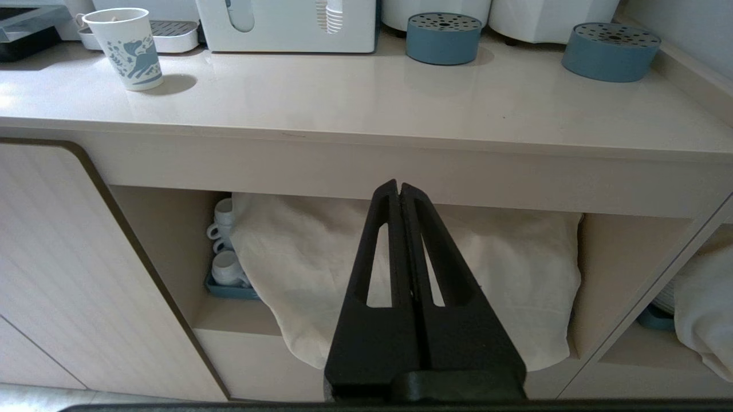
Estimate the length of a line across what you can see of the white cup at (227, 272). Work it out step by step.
Actual span ≈ 7.8 cm
Endpoints: (218, 253), (234, 285)
Apparent span = √((234 − 218)² + (285 − 253)²) = 36 px
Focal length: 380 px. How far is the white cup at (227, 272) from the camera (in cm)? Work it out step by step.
Distance = focal length × actual span / apparent span = 380 × 7.8 / 36 = 82.3 cm
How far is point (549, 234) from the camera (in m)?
0.713
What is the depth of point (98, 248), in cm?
59.8
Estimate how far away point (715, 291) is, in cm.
67.1
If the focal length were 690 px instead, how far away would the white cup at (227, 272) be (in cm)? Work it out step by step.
Distance = focal length × actual span / apparent span = 690 × 7.8 / 36 = 149.5 cm
